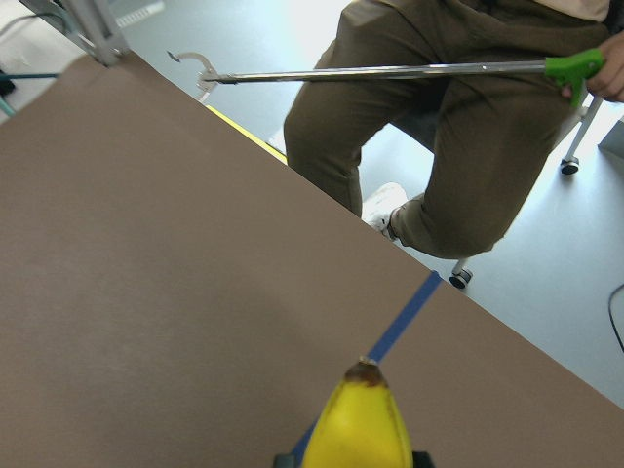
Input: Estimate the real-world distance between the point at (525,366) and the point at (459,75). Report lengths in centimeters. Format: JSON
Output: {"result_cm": 62.9}
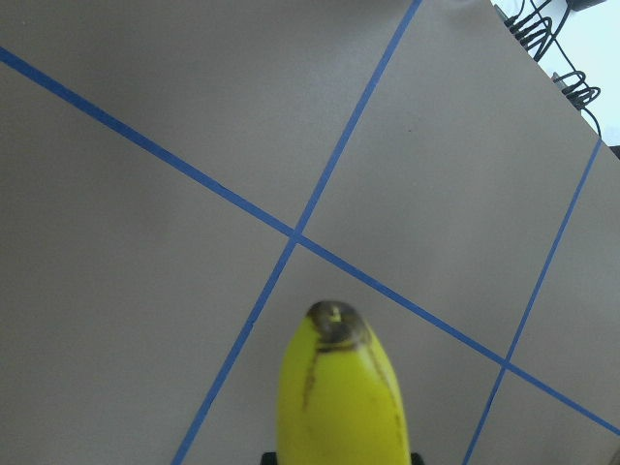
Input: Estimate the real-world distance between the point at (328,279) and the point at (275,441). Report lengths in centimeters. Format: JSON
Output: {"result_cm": 18.7}
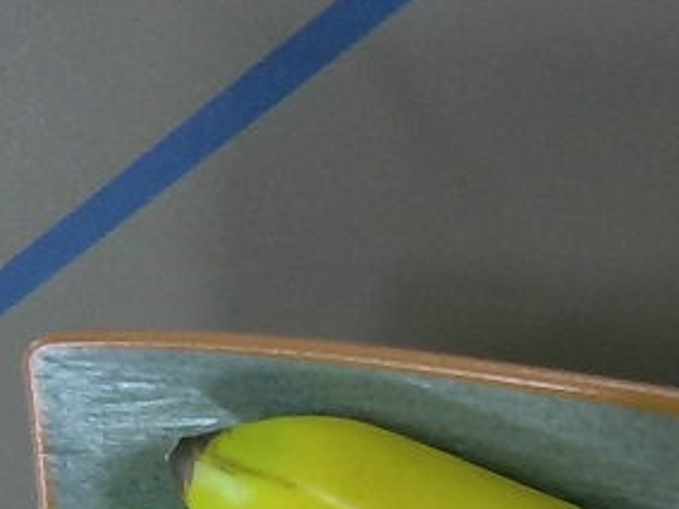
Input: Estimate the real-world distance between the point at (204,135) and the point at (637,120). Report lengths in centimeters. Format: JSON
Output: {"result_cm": 10.4}
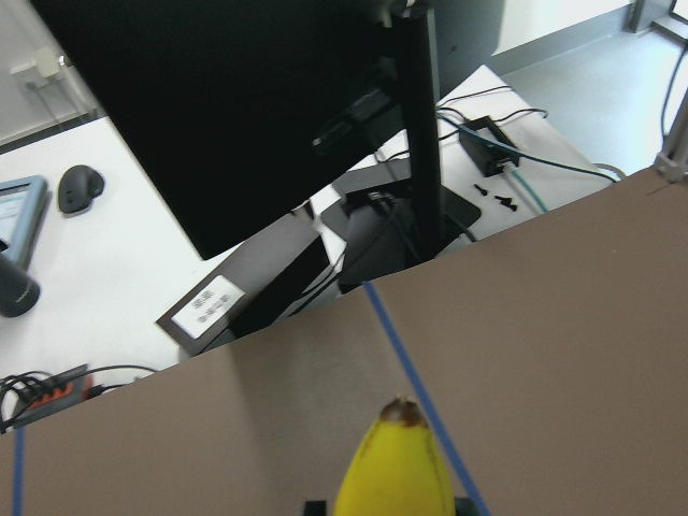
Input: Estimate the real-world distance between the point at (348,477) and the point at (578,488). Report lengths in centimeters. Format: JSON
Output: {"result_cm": 34.7}
